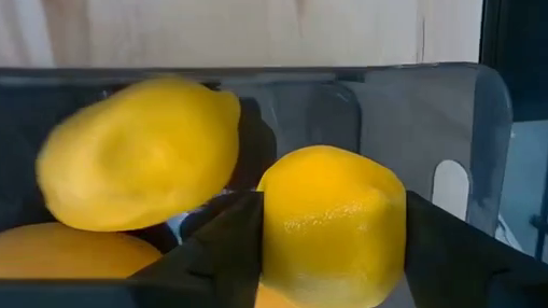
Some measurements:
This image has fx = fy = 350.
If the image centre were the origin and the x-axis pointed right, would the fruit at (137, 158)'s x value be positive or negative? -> negative
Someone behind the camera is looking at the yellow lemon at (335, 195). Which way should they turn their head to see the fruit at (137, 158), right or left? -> left
